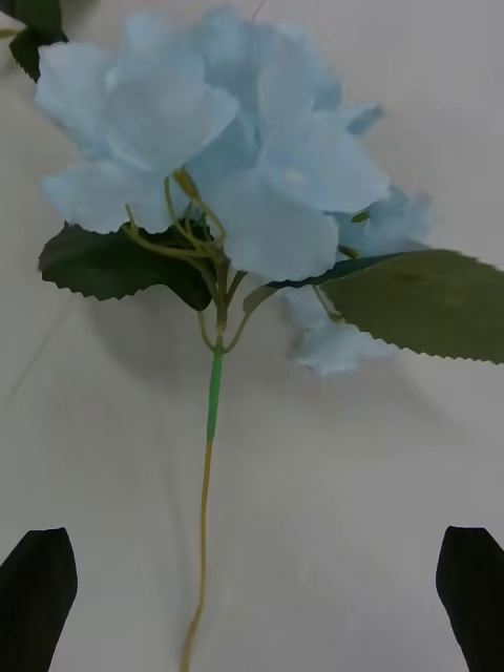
> Looking at this photo, would you say the spot at pixel [64, 313] is nearer to the camera than the spot at pixel [419, 64]?
A: Yes
B: No
B
> Distance of the spot at pixel [167, 360] from the lens?
A: 69 mm
B: 37 mm
C: 126 mm
D: 232 mm
D
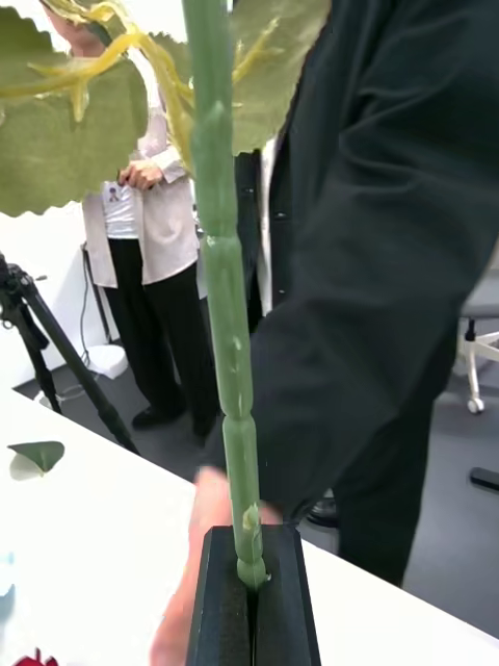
> Looking at this photo, would you say the spot at pixel [414, 477] is nearer to the camera than the spot at pixel [327, 527]?
A: No
B: Yes
B
> Distance of the spot at pixel [159, 205] from the lens?
A: 378 mm
B: 711 mm
C: 201 mm
D: 1335 mm
D
